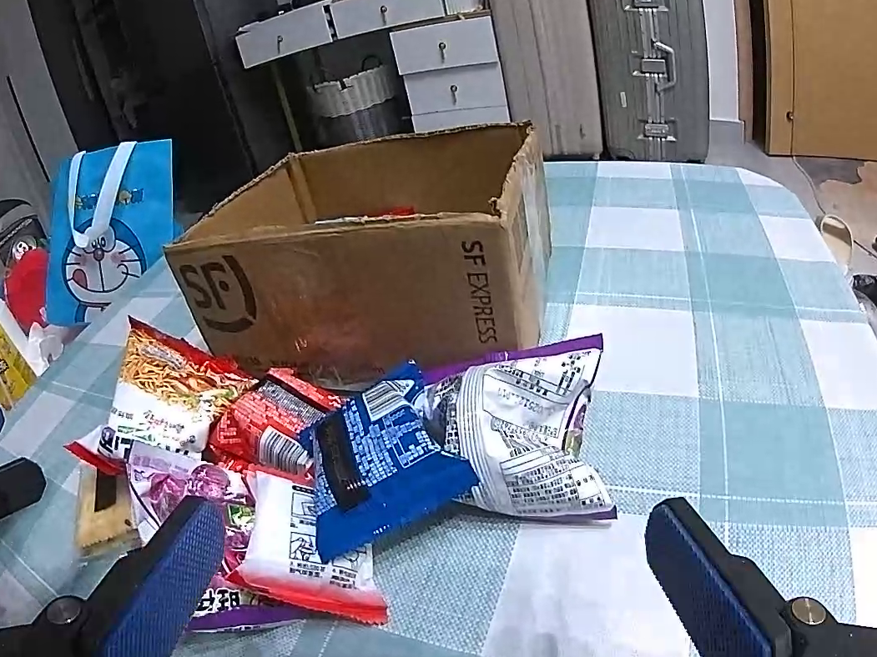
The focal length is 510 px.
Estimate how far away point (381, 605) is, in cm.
20.3
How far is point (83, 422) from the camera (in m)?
0.35
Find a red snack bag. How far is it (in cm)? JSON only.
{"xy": [260, 425], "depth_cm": 26.7}
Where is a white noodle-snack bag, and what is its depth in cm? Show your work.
Location: (516, 414)
Endpoints: (511, 352), (524, 517)
Apparent size = √((524 - 511)² + (517 - 352)²) = 166 px
Physical size ≈ 7.3 cm
Distance = focal length × physical size / apparent size = 510 × 7.3 / 166 = 22.4 cm
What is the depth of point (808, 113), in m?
1.49
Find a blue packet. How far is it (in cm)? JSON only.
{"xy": [380, 474], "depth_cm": 20.3}
